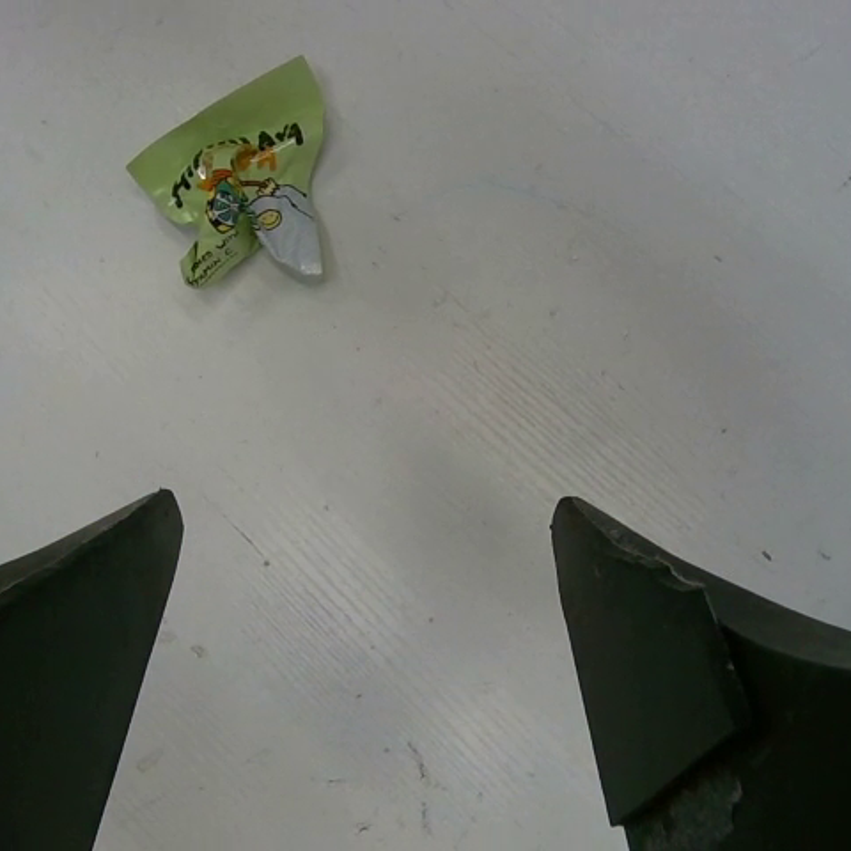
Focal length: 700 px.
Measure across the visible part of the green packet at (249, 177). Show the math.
Physical size ~ 8.1 cm
Edge pixels: (211, 105), (298, 272)
Size in the image = sqrt((298 - 211)**2 + (272 - 105)**2) = 188 px
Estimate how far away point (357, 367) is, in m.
0.291
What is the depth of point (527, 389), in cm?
28.2
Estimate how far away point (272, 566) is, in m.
0.291
